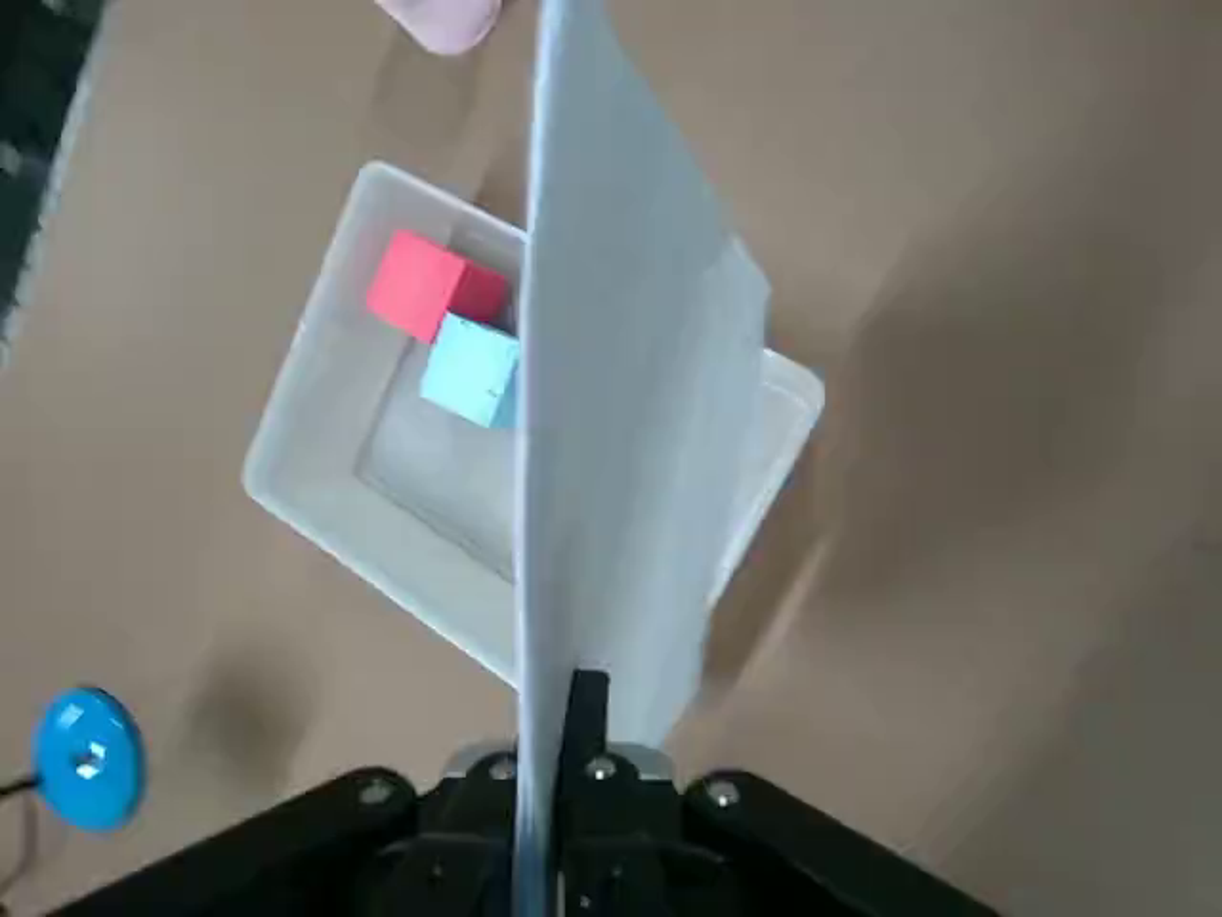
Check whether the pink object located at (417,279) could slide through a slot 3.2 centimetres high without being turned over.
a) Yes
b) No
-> b) No
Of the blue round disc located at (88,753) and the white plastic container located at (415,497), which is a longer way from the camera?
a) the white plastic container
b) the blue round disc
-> b) the blue round disc
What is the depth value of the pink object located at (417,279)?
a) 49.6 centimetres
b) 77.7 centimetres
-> a) 49.6 centimetres
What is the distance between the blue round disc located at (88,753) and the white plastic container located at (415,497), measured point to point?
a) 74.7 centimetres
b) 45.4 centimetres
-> b) 45.4 centimetres
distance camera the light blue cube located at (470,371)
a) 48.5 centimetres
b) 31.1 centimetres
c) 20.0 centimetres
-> a) 48.5 centimetres
